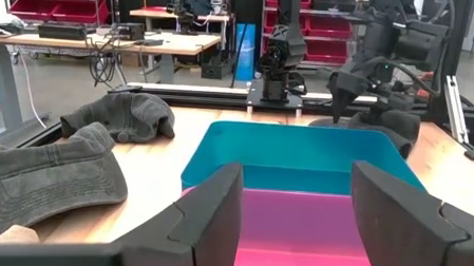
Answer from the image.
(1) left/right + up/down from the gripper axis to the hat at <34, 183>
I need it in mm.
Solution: Move the gripper 269 mm left and 138 mm down.
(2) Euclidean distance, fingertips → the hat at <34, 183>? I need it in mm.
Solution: Estimated at 380 mm.
